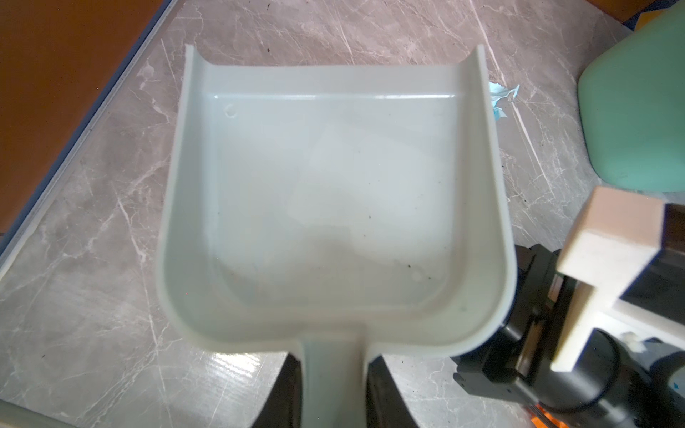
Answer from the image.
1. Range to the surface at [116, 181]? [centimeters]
22.8 centimeters
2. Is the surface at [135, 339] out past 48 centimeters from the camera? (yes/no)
no
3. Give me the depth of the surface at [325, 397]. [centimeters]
7.4 centimeters
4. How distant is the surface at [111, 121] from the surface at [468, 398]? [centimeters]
45.0 centimeters
